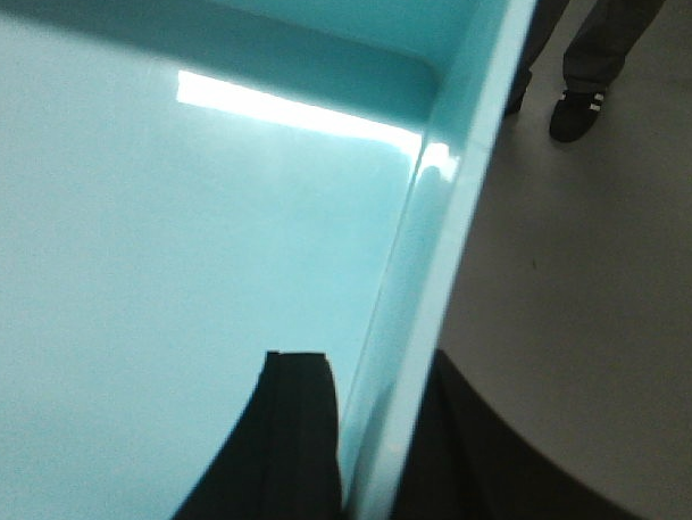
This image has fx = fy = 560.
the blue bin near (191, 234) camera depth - 0.195 m
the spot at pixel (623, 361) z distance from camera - 1.254 m
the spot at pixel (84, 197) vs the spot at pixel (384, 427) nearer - the spot at pixel (384, 427)
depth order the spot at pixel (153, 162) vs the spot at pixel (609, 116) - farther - the spot at pixel (609, 116)
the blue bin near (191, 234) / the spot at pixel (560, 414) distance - 1.194 m
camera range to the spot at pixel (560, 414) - 1.219 m
